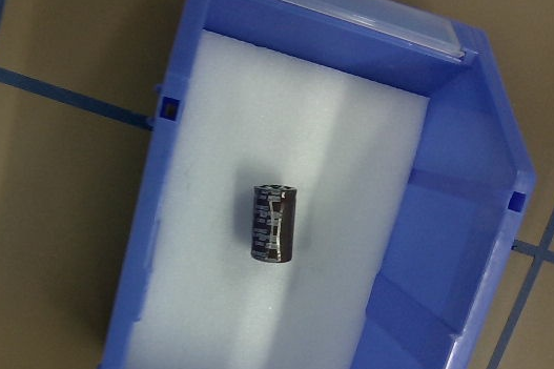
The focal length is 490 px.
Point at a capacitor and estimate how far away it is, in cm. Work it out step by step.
Pixel: (273, 200)
Edges: (270, 262), (275, 185)
Span in pixels = sqrt((275 - 270)^2 + (262 - 185)^2) = 77 px
Real span ≈ 5.5 cm
Depth = focal length * real span / span in pixels = 490 * 5.5 / 77 = 35.0 cm
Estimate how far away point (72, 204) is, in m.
0.347
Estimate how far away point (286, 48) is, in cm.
33.3
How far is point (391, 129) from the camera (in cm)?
35.8
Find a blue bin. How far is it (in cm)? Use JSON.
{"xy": [472, 176], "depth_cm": 30.4}
